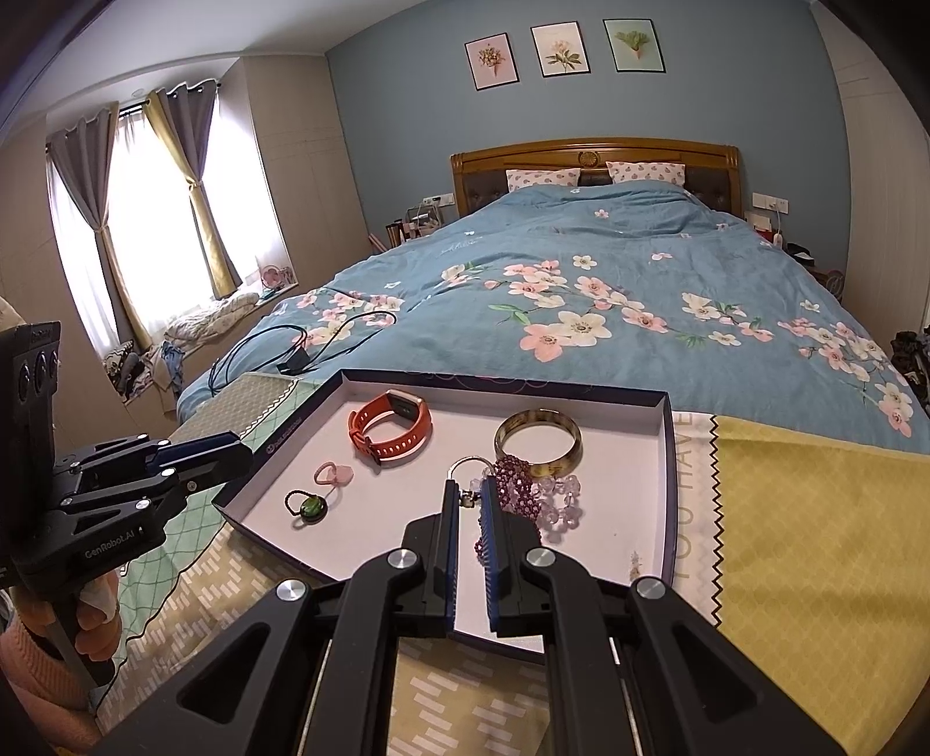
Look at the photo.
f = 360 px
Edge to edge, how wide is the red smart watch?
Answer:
65mm
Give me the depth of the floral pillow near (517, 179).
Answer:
1765mm
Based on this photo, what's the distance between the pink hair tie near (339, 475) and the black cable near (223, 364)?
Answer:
850mm
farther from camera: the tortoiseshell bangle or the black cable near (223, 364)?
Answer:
the black cable
